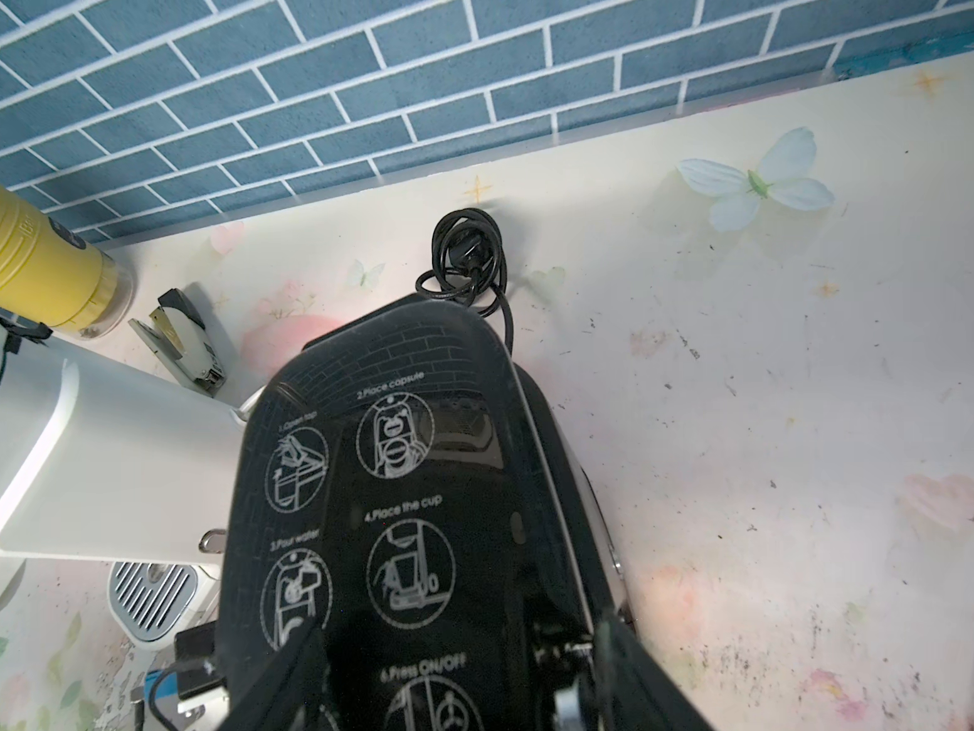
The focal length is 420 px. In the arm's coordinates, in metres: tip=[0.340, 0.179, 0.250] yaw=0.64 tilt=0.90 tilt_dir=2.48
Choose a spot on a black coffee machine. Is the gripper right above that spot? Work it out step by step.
Black coffee machine: pixel (423, 623)
Where the gripper would land: (554, 596)
Gap right in the image ≈ -0.002 m
Gap up in the image ≈ 0.003 m
Image right, in the arm's axes = (cos(yaw), sin(yaw)) = (cos(0.64), sin(0.64)) = (0.802, 0.597)
Image up, in the arm's axes = (-sin(yaw), cos(yaw)) = (-0.597, 0.802)
Move = gap right * image right + gap up * image up = -0.002 * (0.802, 0.597) + 0.003 * (-0.597, 0.802) = (-0.003, 0.001) m
New position = tip + move = (0.340, 0.179) + (-0.003, 0.001) = (0.337, 0.180) m
Distance to move = sqrt((-0.003)^2 + 0.001^2) = 0.003 m
Lined up (within 0.02 m)? 0.003 < 0.02, so yes
